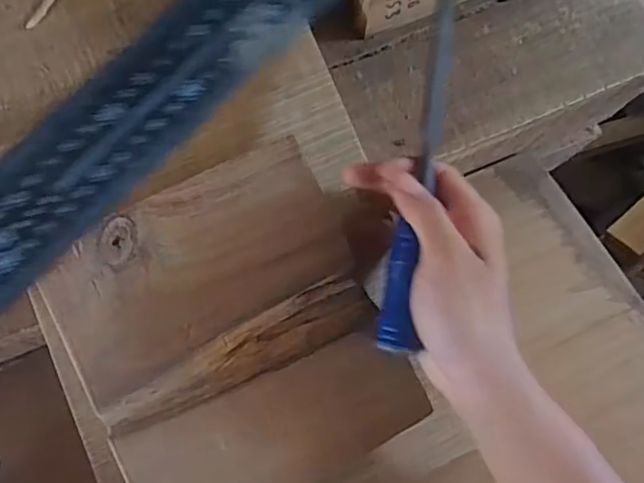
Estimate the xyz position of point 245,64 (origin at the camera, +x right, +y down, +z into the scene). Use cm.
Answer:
(-3.3, -7.7, 24.3)

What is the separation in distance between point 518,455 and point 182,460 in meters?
0.18

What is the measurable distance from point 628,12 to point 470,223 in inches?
10.51

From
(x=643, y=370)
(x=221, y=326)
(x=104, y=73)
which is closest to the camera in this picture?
(x=104, y=73)

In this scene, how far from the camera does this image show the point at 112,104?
0.735 feet

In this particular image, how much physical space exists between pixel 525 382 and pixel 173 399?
0.19 meters

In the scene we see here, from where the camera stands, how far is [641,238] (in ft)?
2.51

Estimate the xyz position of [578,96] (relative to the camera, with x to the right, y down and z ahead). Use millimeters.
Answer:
(189, -108, 433)

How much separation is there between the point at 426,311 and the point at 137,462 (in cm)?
18.1

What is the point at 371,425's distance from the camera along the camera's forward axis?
343 millimetres

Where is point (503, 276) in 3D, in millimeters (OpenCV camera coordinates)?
(94, 18, 305)

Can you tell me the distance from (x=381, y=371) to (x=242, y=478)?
10.0cm

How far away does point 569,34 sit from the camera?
1.471 feet

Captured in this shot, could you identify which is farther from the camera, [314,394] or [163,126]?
[314,394]

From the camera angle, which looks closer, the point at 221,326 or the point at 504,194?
the point at 221,326

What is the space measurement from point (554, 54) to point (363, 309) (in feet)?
0.84

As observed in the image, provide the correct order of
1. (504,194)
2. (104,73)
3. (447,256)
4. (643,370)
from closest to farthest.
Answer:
(104,73), (447,256), (643,370), (504,194)

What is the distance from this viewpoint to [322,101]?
0.39 metres

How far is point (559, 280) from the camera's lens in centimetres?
45.8

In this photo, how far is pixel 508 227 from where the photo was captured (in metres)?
0.48

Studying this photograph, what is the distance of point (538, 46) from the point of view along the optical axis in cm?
44.5

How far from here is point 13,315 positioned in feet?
1.20
